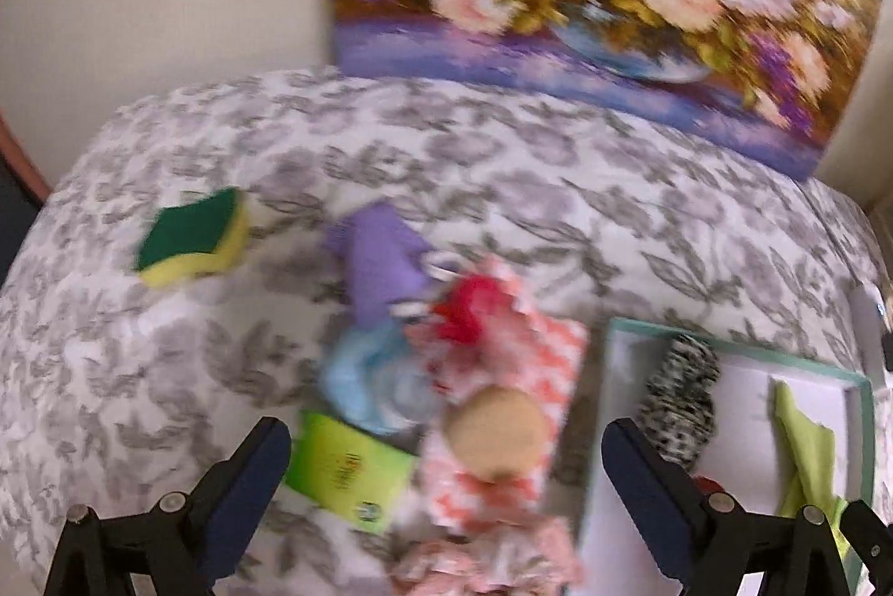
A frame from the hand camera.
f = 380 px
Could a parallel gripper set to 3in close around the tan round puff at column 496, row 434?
Yep

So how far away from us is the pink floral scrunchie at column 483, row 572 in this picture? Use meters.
0.155

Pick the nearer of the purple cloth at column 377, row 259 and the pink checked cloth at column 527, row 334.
pink checked cloth

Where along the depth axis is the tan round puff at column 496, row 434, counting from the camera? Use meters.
0.177

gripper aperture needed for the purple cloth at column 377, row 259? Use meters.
0.053

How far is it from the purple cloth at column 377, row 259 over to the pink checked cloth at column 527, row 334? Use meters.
0.096

